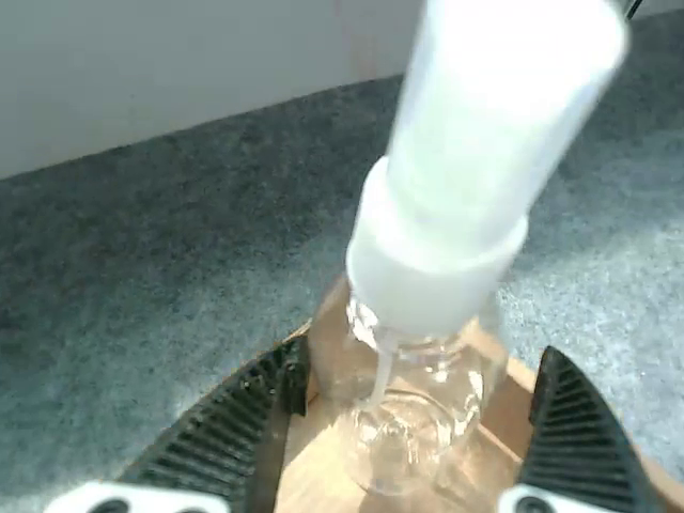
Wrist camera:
Does the surface at <217, 322> sit beyond the 14 cm mark from the camera?
Answer:
yes
What's the as-the-crow-flies distance from the surface at <220, 137> to the surface at <207, 115>?
Answer:
around 1.7 cm
Let me know the depth of the surface at <76, 462>.
Answer:
around 17.1 cm
The surface at <207, 115> is how far from the camera?
Answer:
around 26.8 cm
How far does the surface at <576, 424> lie from the point of view of this shot?
Answer:
around 9.3 cm
What's farther from the viewpoint: the surface at <30, 149> or the surface at <630, 309>?
Answer:
the surface at <30, 149>
I need the actual distance from the surface at <576, 424> to the surface at <630, 309>, not the on-screen one.
Answer:
around 12.5 cm
Kindly provide the distance between the surface at <30, 149> and the surface at <217, 322>.
Answer:
around 14.4 cm
